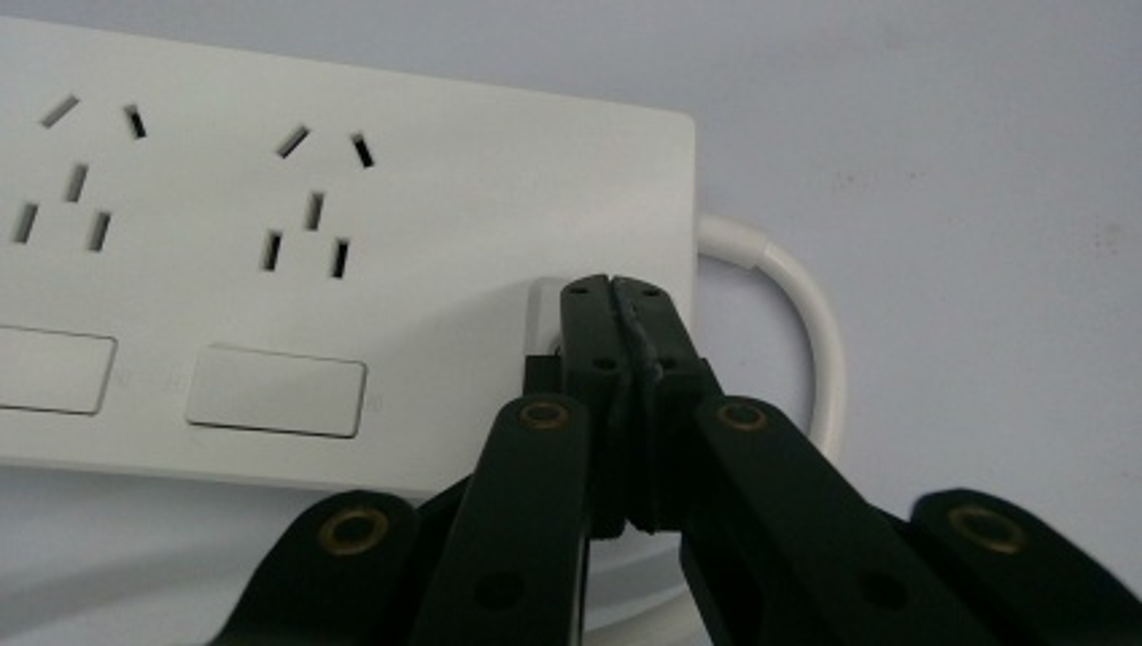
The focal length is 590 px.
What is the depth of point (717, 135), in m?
0.16
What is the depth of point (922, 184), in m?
0.16
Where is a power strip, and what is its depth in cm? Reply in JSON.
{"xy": [300, 230], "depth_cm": 11.2}
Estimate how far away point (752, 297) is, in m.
0.15
